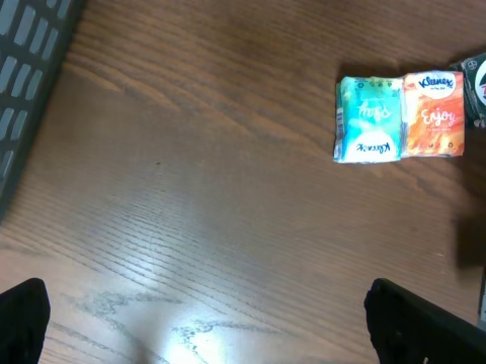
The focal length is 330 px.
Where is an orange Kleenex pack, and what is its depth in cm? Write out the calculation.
Pixel: (434, 97)
Edge pixels: (433, 71), (433, 155)
Apparent span = 155 - 71 = 84 px
Actual span: about 7.3 cm
Distance = focal length * actual span / apparent span = 330 * 7.3 / 84 = 28.7 cm
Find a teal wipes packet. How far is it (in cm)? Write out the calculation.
Pixel: (369, 96)
Edge pixels: (369, 78), (369, 162)
Apparent span = 162 - 78 = 84 px
Actual span: about 7.3 cm
Distance = focal length * actual span / apparent span = 330 * 7.3 / 84 = 28.7 cm
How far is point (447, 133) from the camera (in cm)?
28.0
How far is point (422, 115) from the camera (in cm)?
28.1
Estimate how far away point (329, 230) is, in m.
0.33
